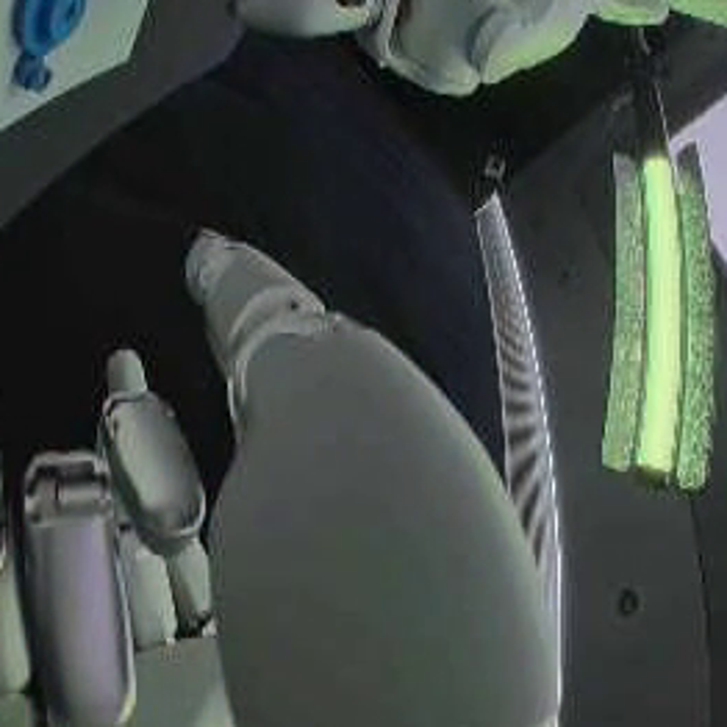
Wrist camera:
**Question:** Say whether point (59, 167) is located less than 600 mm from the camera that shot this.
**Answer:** Yes.

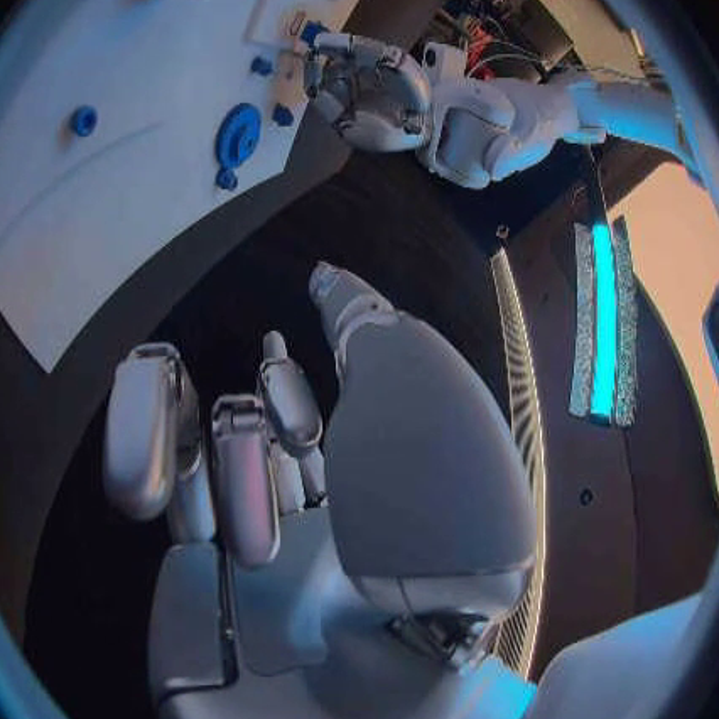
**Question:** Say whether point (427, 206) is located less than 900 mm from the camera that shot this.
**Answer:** No.

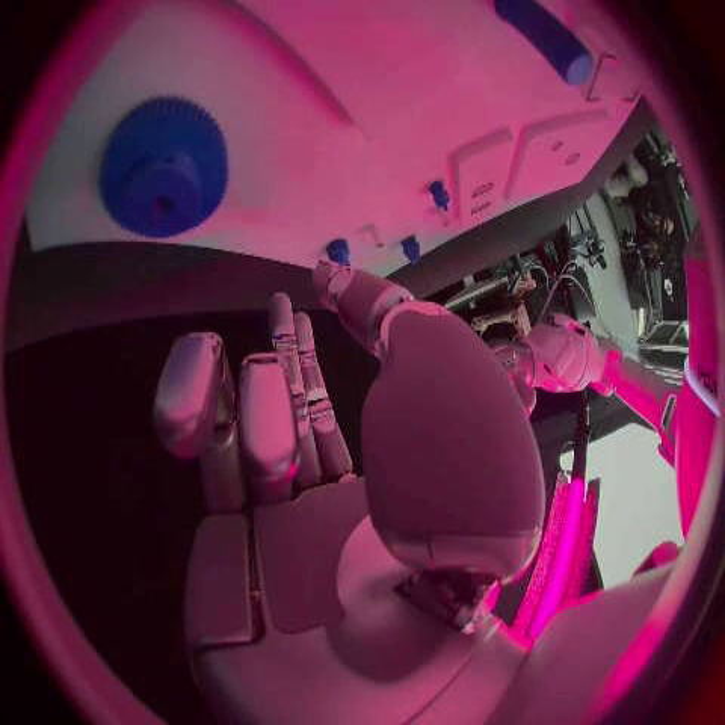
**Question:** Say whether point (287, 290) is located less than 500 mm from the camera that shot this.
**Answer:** Yes.

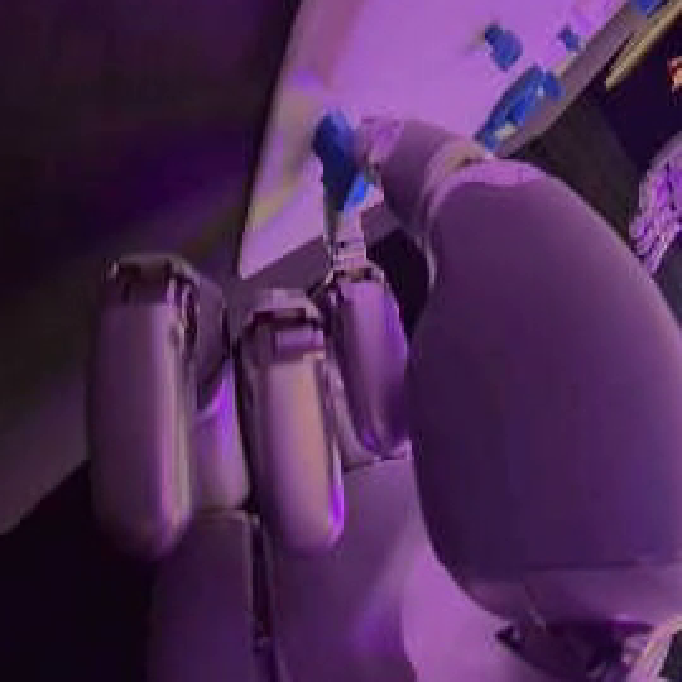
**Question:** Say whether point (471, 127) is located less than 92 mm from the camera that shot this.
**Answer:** No.

